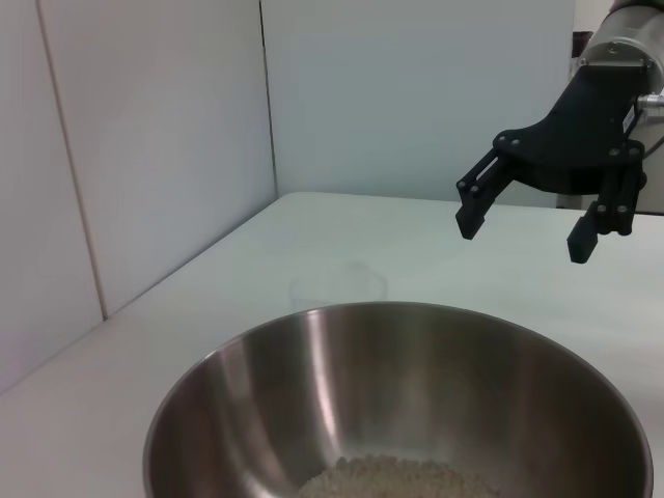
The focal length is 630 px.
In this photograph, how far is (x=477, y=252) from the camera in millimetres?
692

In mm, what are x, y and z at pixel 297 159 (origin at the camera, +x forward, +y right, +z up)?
(911, -40, 134)

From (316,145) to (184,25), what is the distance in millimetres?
284

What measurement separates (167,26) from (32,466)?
426 mm

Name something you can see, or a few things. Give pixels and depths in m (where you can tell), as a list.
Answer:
- faint clear grain cup (338, 285)
- bowl (311, 384): 0.390 m

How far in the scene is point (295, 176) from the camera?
0.924 metres

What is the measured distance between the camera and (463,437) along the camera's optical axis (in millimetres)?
378

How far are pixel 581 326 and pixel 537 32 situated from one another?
1.345ft

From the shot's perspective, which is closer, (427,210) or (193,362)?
(193,362)

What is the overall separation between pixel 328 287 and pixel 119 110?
10.08 inches

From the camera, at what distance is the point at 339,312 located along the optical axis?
394 millimetres

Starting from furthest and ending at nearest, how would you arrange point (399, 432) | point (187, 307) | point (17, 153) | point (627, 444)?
1. point (187, 307)
2. point (17, 153)
3. point (399, 432)
4. point (627, 444)

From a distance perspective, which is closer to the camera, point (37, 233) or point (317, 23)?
point (37, 233)

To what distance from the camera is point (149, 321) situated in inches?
23.03

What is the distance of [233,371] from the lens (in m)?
0.358

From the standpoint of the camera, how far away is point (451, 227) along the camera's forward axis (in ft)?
2.516

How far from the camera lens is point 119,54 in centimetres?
56.8

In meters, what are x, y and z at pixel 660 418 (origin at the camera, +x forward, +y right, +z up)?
(0.420, 0.221, -0.110)
